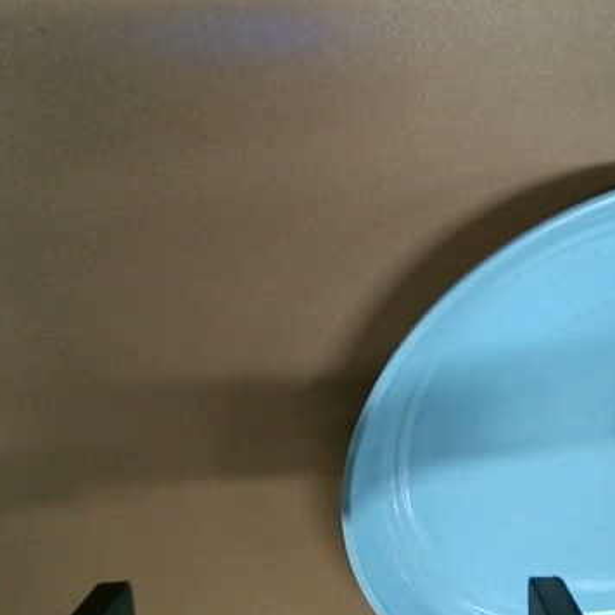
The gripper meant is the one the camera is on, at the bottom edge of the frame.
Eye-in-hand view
What's the move from fingertips to the blue plate near (501,467), per gripper axis? (Unit: meters)
Right by 0.051 m, up by 0.014 m, forward by 0.052 m.
